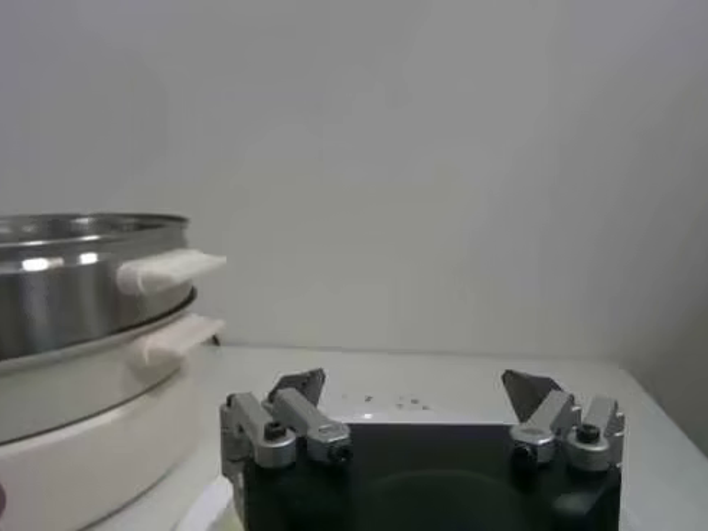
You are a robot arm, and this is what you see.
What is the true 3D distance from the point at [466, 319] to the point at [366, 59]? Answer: 38.6 cm
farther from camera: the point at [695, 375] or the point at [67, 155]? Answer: the point at [67, 155]
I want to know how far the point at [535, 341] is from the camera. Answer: 66.2 cm
